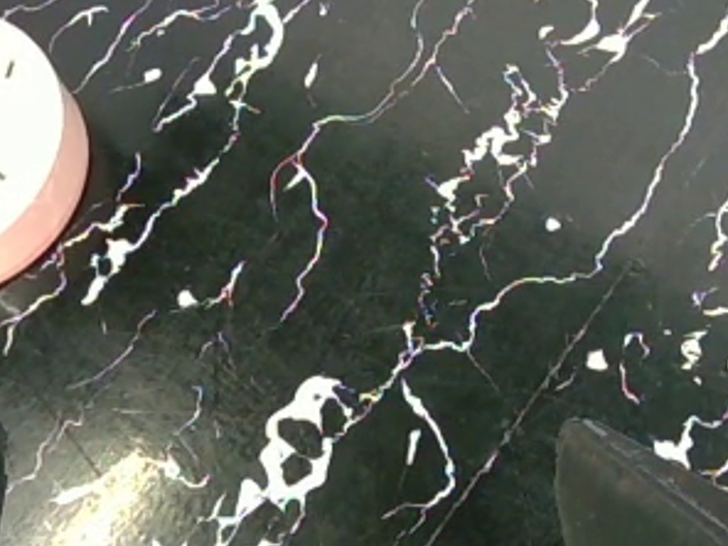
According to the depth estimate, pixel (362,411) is 31.0 cm from the camera.
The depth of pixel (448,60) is 35.5 cm.
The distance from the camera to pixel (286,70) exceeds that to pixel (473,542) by 6.2 cm.
